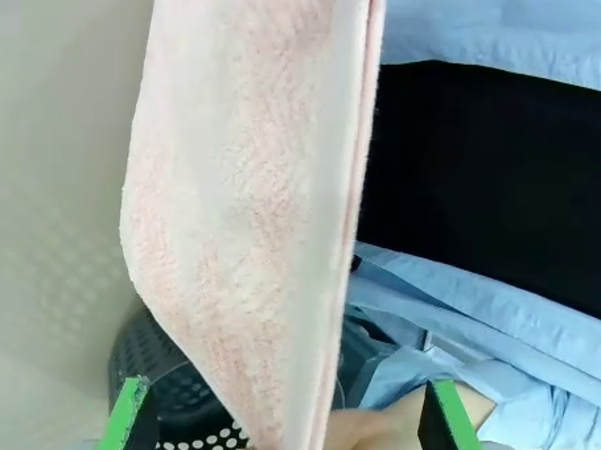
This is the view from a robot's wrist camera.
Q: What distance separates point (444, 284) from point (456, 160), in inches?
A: ~5.1 in
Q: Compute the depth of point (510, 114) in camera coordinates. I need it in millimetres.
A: ~427 mm
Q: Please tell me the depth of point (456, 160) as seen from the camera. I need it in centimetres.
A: ~47.3 cm
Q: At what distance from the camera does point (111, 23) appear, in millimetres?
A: ~459 mm
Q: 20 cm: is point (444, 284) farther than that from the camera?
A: yes
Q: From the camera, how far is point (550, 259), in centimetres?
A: ~39.9 cm
